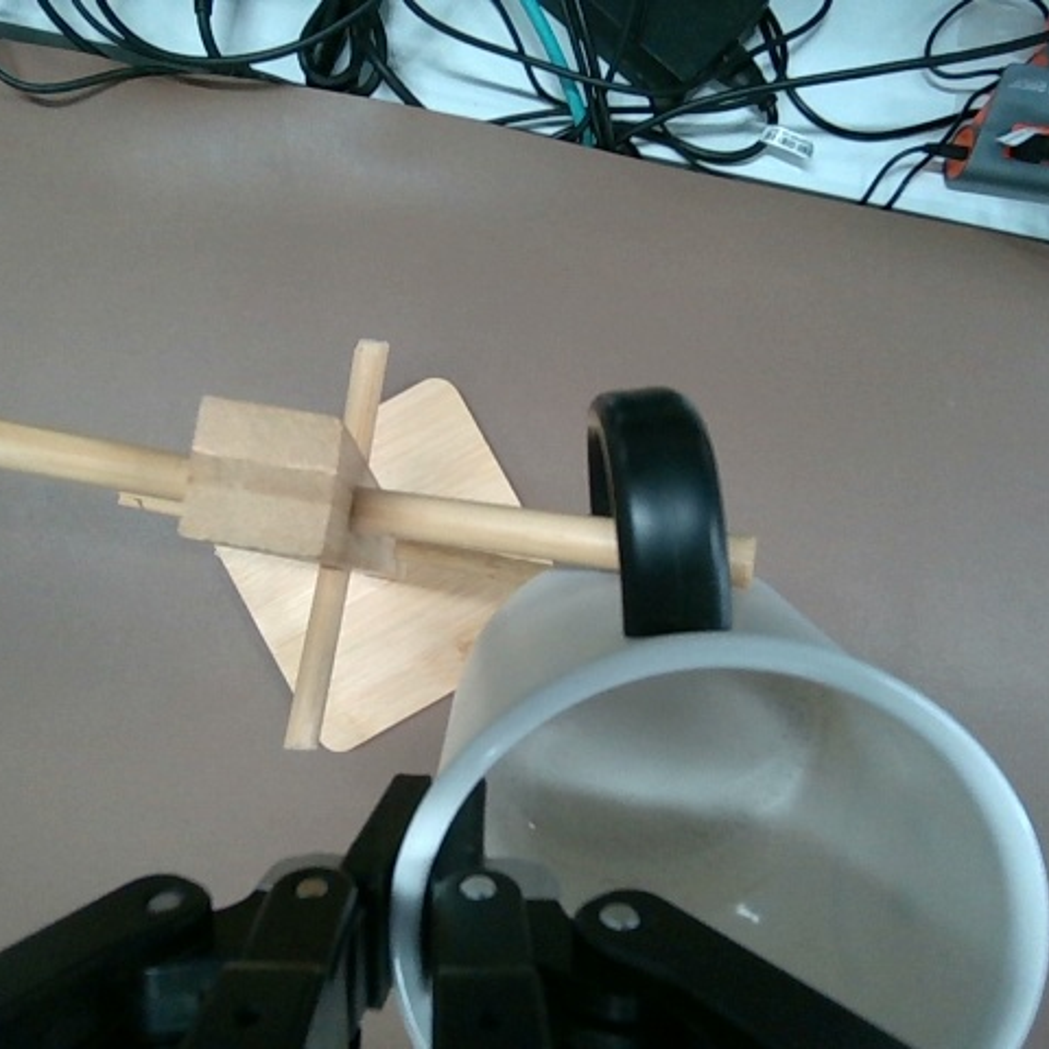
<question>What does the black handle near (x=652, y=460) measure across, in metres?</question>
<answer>0.015 m</answer>
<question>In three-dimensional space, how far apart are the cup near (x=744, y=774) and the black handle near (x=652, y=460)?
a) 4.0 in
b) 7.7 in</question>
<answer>a</answer>
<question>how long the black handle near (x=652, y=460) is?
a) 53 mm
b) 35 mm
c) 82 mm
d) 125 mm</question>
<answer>b</answer>
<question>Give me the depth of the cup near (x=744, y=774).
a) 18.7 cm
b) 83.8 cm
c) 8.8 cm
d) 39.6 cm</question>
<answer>a</answer>
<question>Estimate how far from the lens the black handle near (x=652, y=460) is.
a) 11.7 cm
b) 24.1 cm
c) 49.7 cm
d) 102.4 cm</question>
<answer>a</answer>
